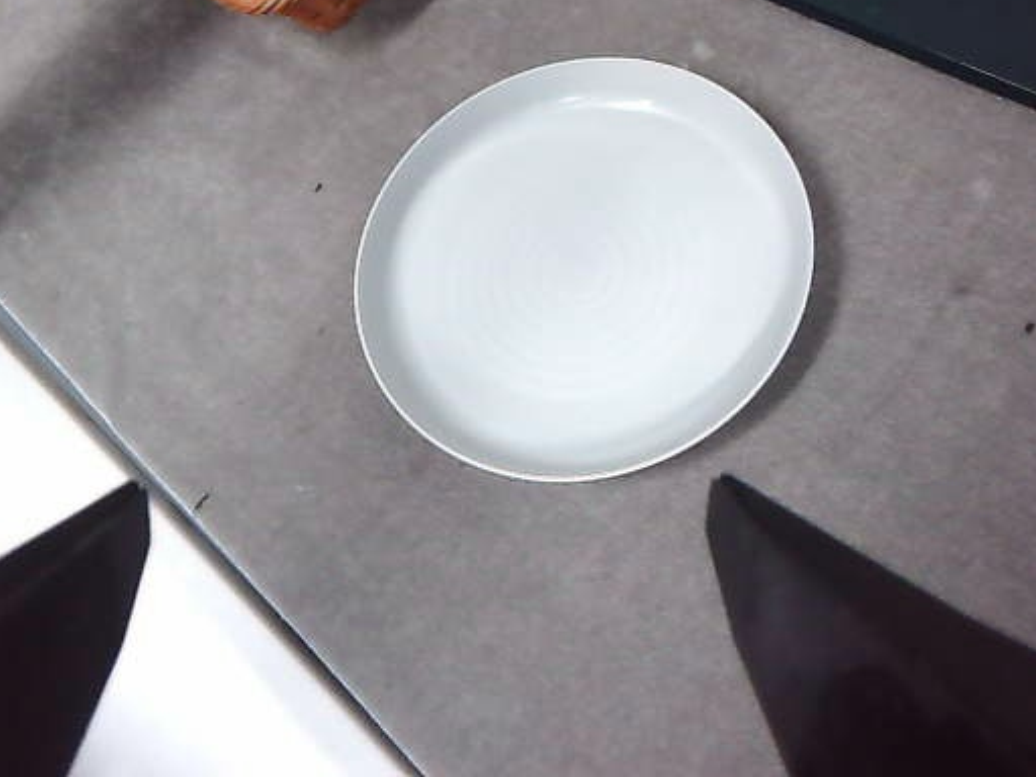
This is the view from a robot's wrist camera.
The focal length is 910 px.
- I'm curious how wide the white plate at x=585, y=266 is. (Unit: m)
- 0.186 m, roughly.
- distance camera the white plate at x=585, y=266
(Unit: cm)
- The white plate at x=585, y=266 sits about 37.9 cm away.
